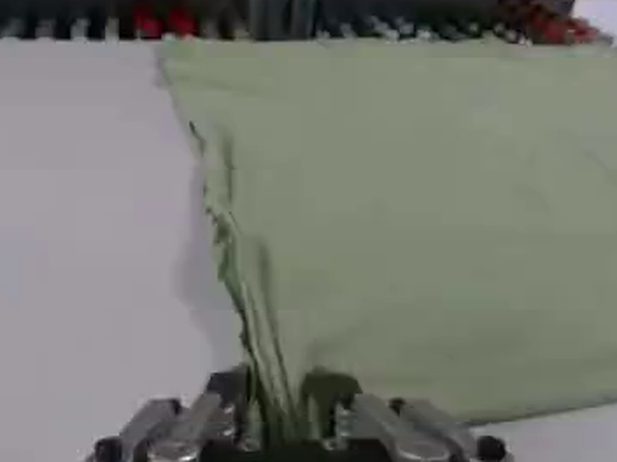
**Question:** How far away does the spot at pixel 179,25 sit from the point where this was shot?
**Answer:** About 122.8 cm

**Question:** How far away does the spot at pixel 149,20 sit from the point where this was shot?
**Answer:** About 120.7 cm

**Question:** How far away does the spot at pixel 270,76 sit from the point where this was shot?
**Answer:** About 50.0 cm

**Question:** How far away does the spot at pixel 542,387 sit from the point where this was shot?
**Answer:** About 25.8 cm

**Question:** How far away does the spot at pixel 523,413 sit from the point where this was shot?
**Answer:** About 24.6 cm

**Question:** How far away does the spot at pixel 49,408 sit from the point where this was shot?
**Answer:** About 19.8 cm

